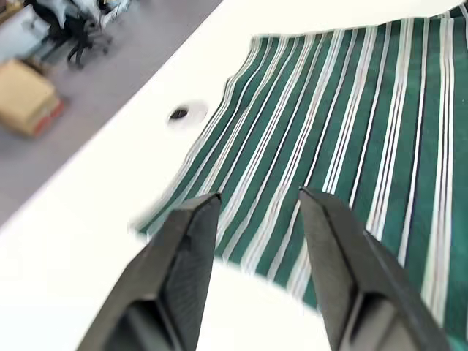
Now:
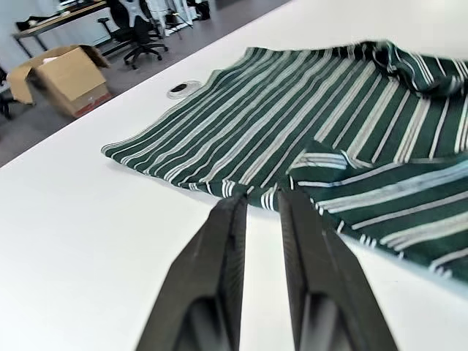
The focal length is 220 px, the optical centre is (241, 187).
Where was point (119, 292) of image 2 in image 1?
out of view
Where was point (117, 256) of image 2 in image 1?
out of view
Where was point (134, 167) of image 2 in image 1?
hidden
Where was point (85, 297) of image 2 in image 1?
out of view
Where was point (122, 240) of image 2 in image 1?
out of view
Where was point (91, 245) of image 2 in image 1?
out of view
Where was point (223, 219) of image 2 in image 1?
on the gripper
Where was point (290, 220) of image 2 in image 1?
on the gripper
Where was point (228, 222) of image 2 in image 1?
on the gripper
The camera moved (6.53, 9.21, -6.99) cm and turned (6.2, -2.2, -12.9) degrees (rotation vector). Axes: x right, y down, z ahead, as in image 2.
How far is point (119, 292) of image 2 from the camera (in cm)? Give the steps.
In image 1: out of view, so can't triangulate
Estimated depth ≈ 17.8 cm
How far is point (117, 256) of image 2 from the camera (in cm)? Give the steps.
In image 1: out of view, so can't triangulate
Estimated depth ≈ 20.4 cm
